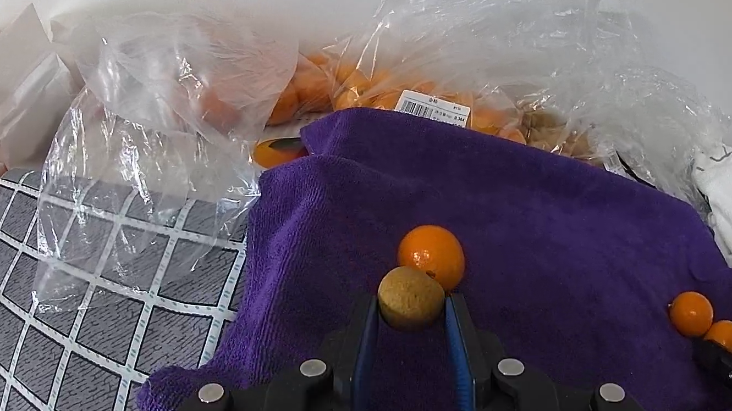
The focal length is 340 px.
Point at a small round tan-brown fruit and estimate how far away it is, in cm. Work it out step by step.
Pixel: (411, 296)
Endpoints: (401, 329), (418, 270)
Size in the image = √((418 - 401)² + (329 - 270)²) = 61 px
Actual size ≈ 2.2 cm
Depth = focal length × actual size / size in the image = 340 × 2.2 / 61 = 12.3 cm
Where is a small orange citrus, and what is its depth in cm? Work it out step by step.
Pixel: (432, 257)
Endpoints: (404, 237), (464, 270)
Size in the image = √((464 - 404)² + (270 - 237)²) = 68 px
Actual size ≈ 3.2 cm
Depth = focal length × actual size / size in the image = 340 × 3.2 / 68 = 16.0 cm
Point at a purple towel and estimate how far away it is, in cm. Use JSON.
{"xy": [553, 221], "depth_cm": 22.8}
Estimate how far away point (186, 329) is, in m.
0.121
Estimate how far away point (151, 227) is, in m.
0.145
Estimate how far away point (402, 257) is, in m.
0.153
